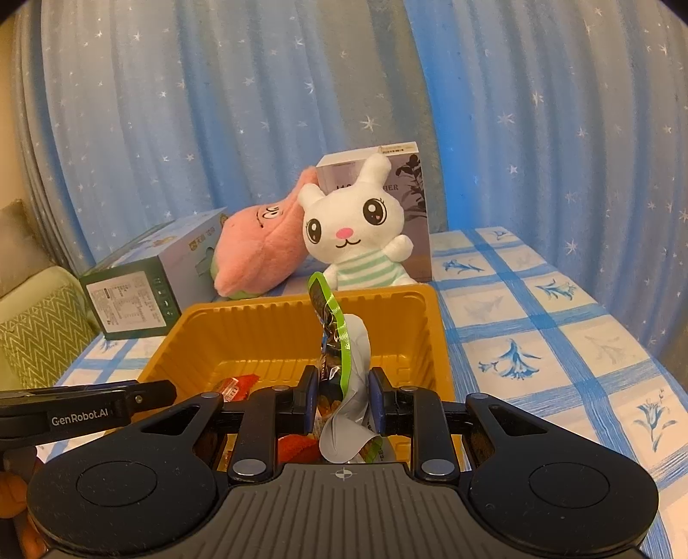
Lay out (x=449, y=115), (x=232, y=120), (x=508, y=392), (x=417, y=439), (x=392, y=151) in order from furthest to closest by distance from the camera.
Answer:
(x=232, y=120) > (x=449, y=115) > (x=392, y=151) > (x=508, y=392) > (x=417, y=439)

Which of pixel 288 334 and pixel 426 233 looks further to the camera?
pixel 426 233

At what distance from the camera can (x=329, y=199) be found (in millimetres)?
360

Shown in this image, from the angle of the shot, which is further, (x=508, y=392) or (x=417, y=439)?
(x=508, y=392)

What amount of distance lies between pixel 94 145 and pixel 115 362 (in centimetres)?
86.1

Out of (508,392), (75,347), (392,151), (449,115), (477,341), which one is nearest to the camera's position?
(508,392)

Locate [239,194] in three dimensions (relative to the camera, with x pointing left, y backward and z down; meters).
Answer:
(0.252, -0.728, -0.251)

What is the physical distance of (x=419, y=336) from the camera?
276 millimetres

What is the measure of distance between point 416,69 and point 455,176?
22.5 centimetres

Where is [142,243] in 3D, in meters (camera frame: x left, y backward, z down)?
(0.358, -0.490, -0.096)

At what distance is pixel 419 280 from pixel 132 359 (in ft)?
1.436

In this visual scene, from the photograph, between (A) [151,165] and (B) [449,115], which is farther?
(A) [151,165]

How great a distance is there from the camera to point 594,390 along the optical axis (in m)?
0.219

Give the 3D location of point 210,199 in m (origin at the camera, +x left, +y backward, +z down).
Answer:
(0.333, -0.736, -0.247)

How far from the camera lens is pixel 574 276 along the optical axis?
56.6 cm

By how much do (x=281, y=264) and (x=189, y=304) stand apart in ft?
0.503

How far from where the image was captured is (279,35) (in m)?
0.509

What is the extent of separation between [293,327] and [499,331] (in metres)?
0.219

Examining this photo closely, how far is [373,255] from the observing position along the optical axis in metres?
0.349

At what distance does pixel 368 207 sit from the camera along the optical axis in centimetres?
33.7

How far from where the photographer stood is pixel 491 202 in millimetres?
578

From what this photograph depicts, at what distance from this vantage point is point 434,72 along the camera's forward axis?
48.8 centimetres

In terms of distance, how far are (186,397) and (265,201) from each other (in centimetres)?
51.8
